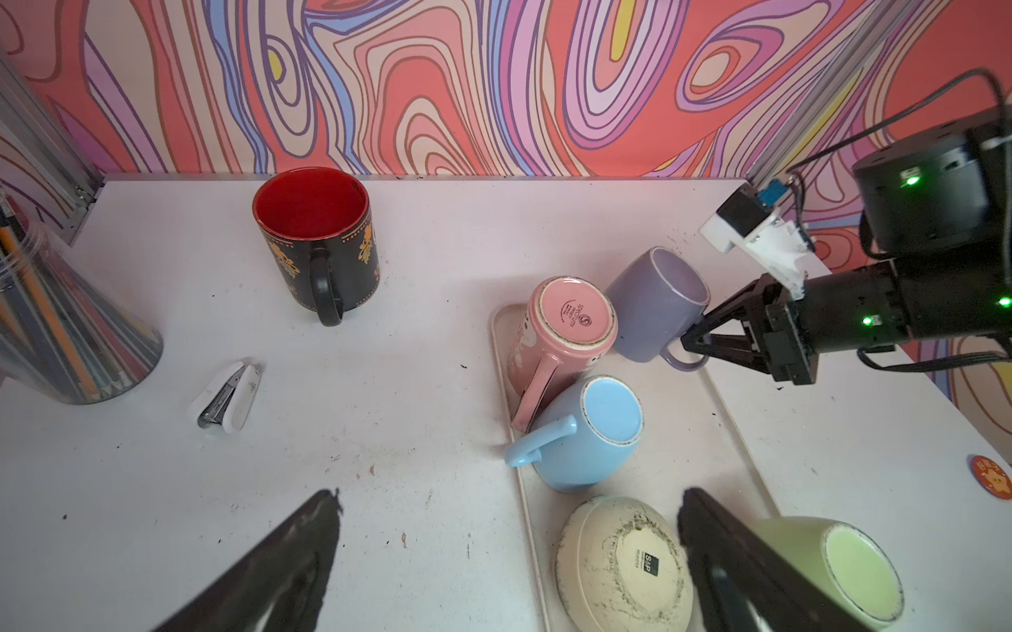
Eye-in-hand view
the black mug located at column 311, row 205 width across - 9.8 centimeters
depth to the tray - 39.8 centimeters
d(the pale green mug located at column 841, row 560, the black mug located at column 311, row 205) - 56.5 centimeters
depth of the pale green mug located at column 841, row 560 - 26.0 centimeters
